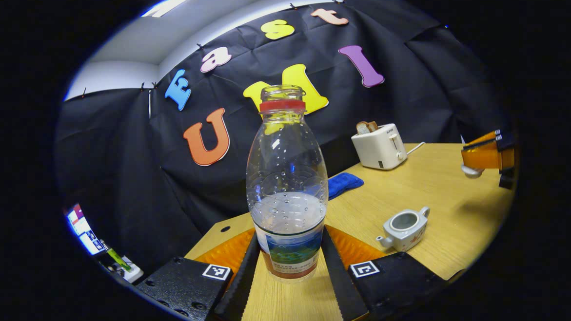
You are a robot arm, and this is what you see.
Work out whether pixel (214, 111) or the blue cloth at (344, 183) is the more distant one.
Pixel (214, 111)
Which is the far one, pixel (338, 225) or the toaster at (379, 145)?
The toaster at (379, 145)
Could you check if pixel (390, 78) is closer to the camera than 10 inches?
No
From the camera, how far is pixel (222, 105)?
28.0 inches
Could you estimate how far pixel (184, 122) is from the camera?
29.5 inches
